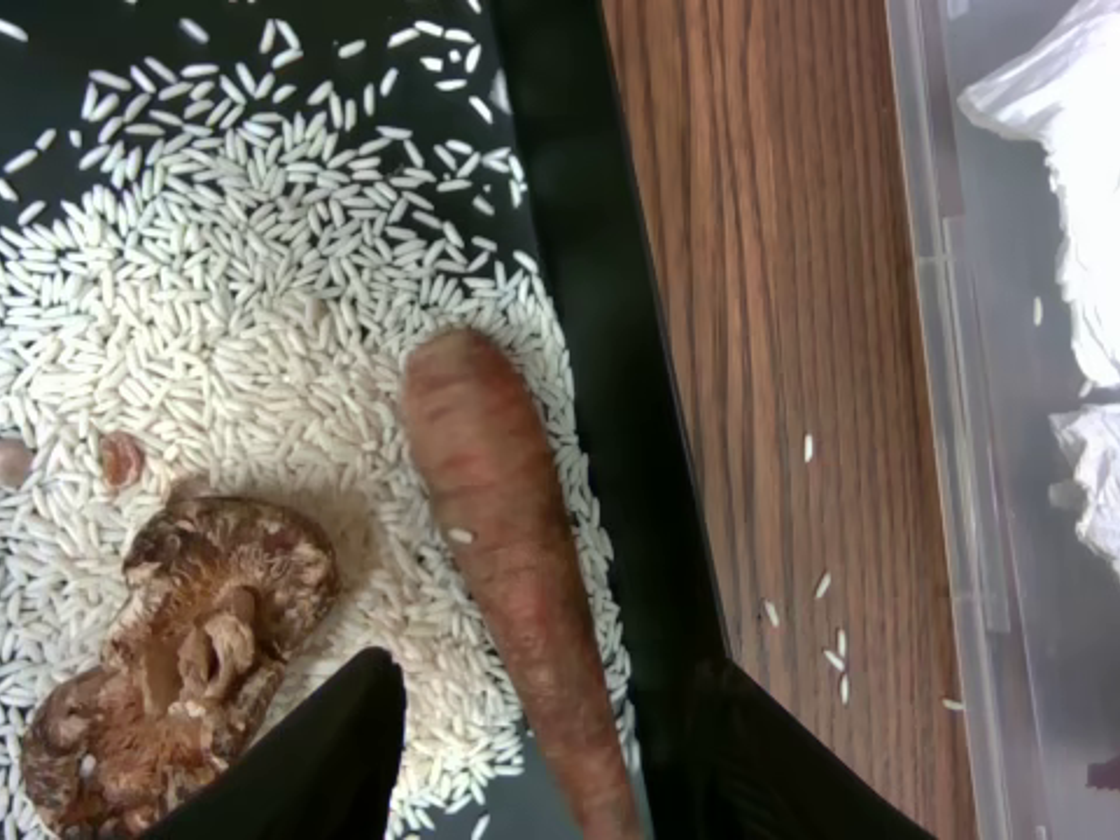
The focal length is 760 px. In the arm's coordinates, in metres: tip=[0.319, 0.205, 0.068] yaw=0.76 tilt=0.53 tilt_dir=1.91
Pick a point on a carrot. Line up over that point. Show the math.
Carrot: at (481, 451)
Going straight down, the gripper lands at: (473, 594)
Error right in the picture ≈ 0.000 m
Error up in the picture ≈ 0.029 m
Picture right, in the arm's axes = (cos(yaw), sin(yaw)) = (cos(0.76), sin(0.76)) = (0.725, 0.689)
Picture up, in the arm's axes = (-sin(yaw), cos(yaw)) = (-0.689, 0.725)
Move = error right × picture right + error up × picture up = 0.000 × (0.725, 0.689) + 0.029 × (-0.689, 0.725) = (-0.020, 0.021) m
Target = tip + move = (0.319, 0.205) + (-0.020, 0.021) = (0.299, 0.226) m
Distance to move = √((-0.020)² + 0.021²) = 0.029 m
Lined up before moving (within 0.02 m)? 0.029 ≥ 0.02, so no
